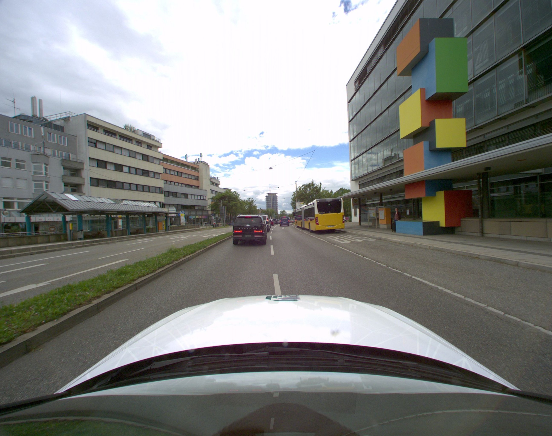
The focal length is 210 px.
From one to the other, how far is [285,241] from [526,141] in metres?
11.0

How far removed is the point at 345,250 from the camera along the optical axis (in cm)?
940

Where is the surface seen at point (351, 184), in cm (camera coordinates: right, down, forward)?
(1239, -560, 3579)

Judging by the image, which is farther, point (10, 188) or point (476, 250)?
point (10, 188)

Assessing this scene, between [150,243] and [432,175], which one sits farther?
[150,243]

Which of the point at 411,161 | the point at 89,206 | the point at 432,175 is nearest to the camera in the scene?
the point at 432,175

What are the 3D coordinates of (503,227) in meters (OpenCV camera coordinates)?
(10.30, 0.47, 9.50)

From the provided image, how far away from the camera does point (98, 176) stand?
135 feet

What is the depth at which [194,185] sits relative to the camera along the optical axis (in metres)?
78.3

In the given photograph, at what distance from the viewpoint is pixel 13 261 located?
31.4ft

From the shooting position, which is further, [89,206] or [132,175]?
[132,175]

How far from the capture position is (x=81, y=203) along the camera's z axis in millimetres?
22564

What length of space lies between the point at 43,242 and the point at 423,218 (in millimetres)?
30043

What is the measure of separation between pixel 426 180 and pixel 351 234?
20.0ft

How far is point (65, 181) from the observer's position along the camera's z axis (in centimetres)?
3672

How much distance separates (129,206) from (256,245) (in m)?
28.3

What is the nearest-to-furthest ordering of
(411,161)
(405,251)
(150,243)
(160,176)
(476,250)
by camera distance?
(476,250), (405,251), (411,161), (150,243), (160,176)

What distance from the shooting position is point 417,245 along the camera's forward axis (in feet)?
30.3

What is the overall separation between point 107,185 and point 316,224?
154ft

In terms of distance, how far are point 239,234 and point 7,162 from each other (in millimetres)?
44245

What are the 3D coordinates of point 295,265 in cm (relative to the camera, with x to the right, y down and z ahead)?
(53, 157, 683)

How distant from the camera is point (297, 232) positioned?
21.3 metres

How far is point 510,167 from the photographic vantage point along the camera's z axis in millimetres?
9458
